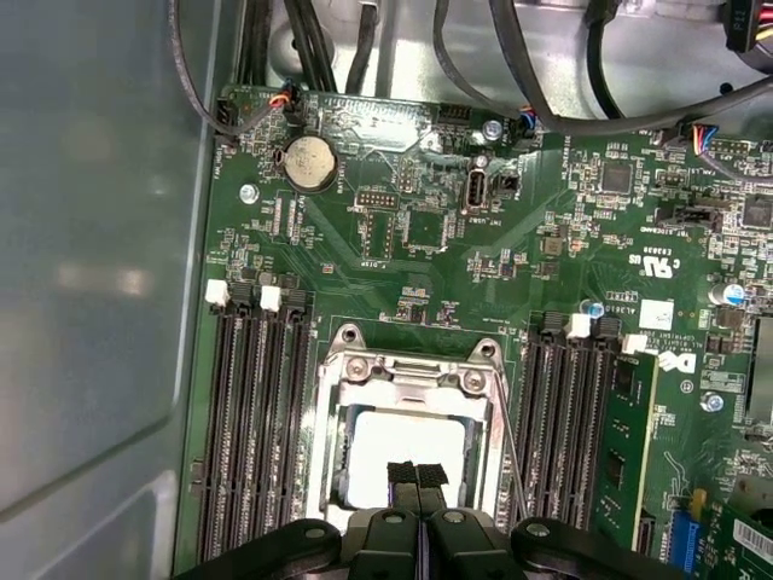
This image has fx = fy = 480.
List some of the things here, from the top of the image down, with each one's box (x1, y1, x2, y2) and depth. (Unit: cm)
1. black cable: [297, 0, 337, 93], 20.0 cm
2. black cable: [285, 0, 322, 91], 20.2 cm
3. black cable: [489, 0, 773, 137], 13.5 cm
4. black cable: [250, 0, 273, 86], 20.6 cm
5. black cable: [167, 0, 273, 137], 15.7 cm
6. black cable: [345, 5, 378, 94], 20.5 cm
7. black cable: [586, 21, 624, 118], 19.3 cm
8. green circuit motherboard: [175, 93, 773, 579], 19.3 cm
9. silver screw: [482, 120, 504, 141], 19.0 cm
10. black square chip: [601, 163, 633, 193], 19.1 cm
11. silver screw: [239, 184, 260, 204], 19.2 cm
12. black square chip: [742, 197, 773, 228], 18.9 cm
13. black RAM slot: [277, 313, 310, 526], 19.1 cm
14. silver screw: [345, 358, 368, 379], 18.8 cm
15. silver screw: [464, 370, 486, 393], 18.7 cm
16. silver screw: [701, 392, 723, 413], 19.0 cm
17. silver screw: [527, 523, 550, 538], 10.6 cm

